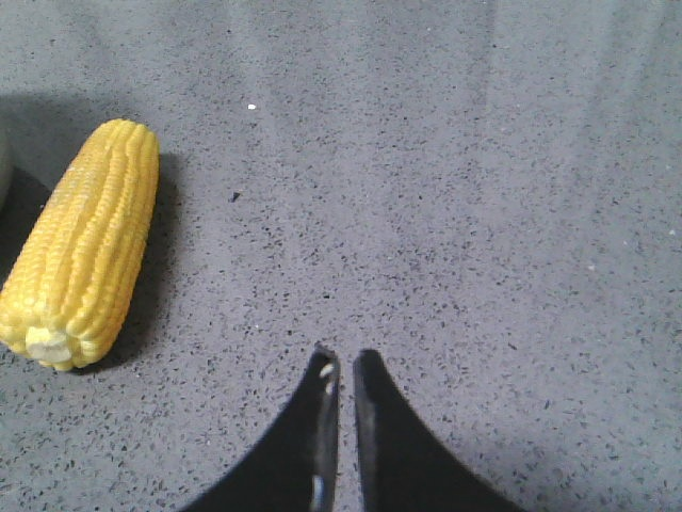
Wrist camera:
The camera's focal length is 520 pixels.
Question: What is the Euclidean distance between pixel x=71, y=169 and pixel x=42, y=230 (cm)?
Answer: 4.5 cm.

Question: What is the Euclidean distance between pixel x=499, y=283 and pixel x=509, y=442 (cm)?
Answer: 7.7 cm.

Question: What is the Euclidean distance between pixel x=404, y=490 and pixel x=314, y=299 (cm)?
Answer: 18.9 cm.

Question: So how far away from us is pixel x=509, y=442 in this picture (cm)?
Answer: 20.1 cm.

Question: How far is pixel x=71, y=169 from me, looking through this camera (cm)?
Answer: 26.5 cm.

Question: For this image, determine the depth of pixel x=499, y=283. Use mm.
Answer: 252 mm.

